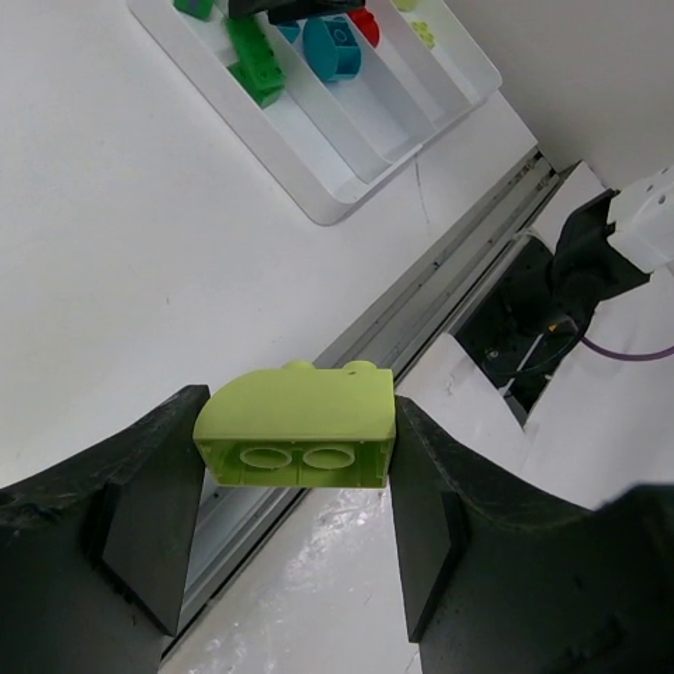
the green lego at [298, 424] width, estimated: 1.8 inches
